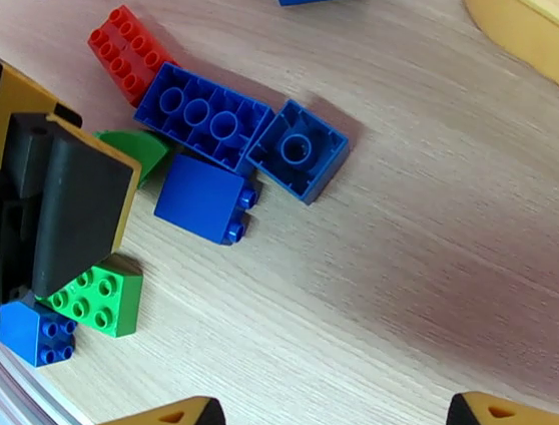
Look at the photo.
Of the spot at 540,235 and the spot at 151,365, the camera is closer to the spot at 540,235.
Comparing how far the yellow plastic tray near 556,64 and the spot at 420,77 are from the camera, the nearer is the yellow plastic tray near 556,64.
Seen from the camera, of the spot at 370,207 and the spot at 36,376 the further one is the spot at 36,376.
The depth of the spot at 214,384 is 193 mm.
